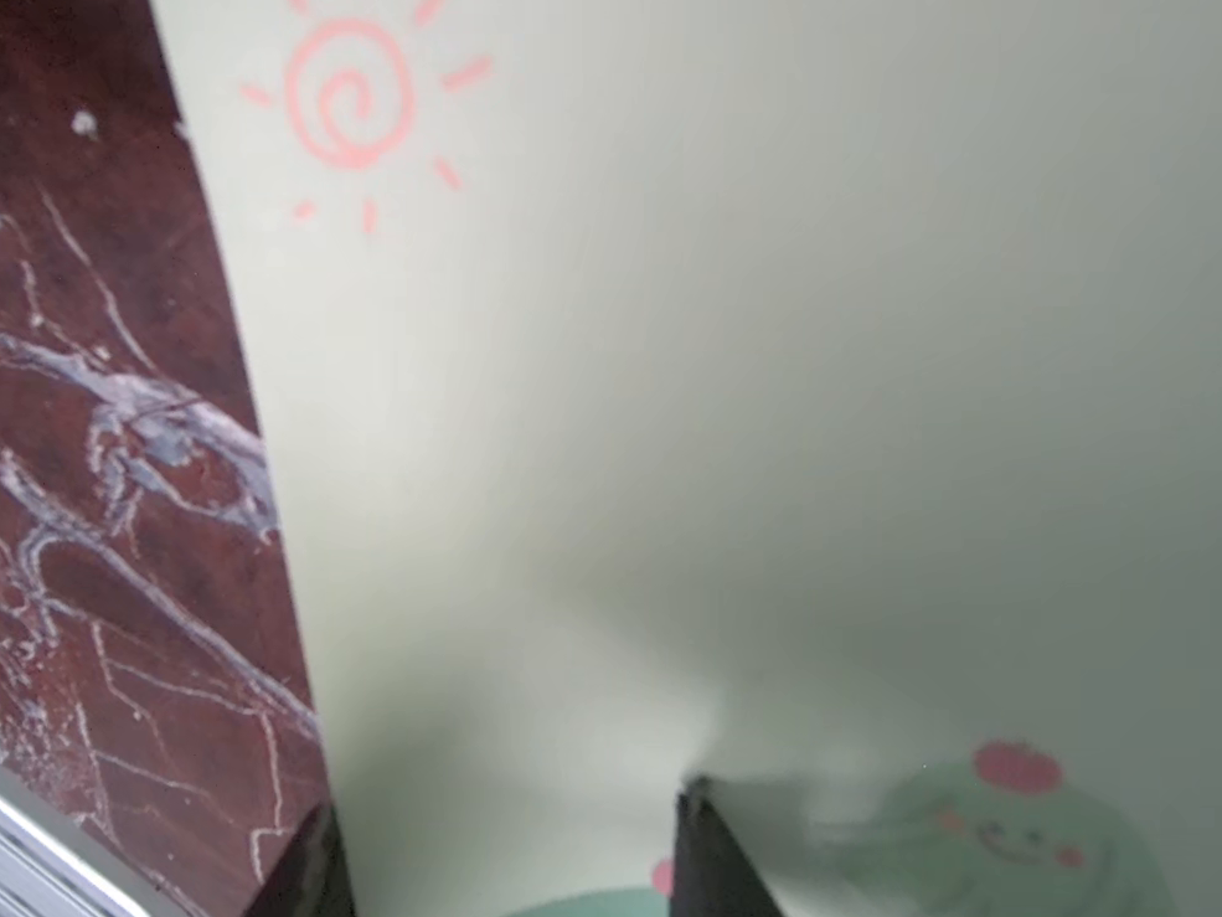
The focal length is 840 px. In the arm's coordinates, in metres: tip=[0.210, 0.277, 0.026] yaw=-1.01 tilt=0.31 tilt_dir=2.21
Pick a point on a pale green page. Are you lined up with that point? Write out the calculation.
Pale green page: pixel (860, 67)
Going straight down, the gripper lands at: (518, 819)
Error right in the picture ≈ 0.023 m
Error up in the picture ≈ 0.079 m
Picture right, in the arm's axes = (cos(yaw), sin(yaw)) = (cos(-1.01), sin(-1.01)) = (0.532, -0.847)
Picture up, in the arm's axes = (-sin(yaw), cos(yaw)) = (0.847, 0.532)
Move = error right × picture right + error up × picture up = 0.023 × (0.532, -0.847) + 0.079 × (0.847, 0.532) = (0.079, 0.023) m
Target = tip + move = (0.210, 0.277) + (0.079, 0.023) = (0.289, 0.300) m
Distance to move = √(0.079² + 0.023²) = 0.082 m
Lined up (within 0.02 m)? 0.082 ≥ 0.02, so no
